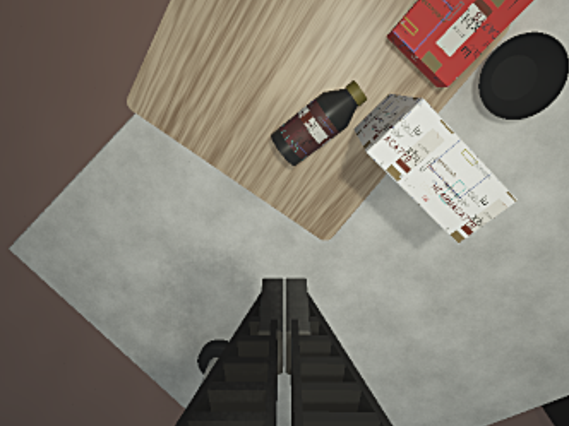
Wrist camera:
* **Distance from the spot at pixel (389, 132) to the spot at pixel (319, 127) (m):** 0.133
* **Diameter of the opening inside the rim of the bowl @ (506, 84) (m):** 0.093
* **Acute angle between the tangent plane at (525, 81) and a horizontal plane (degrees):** 1
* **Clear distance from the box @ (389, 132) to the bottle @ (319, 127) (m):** 0.011
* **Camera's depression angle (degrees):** 68
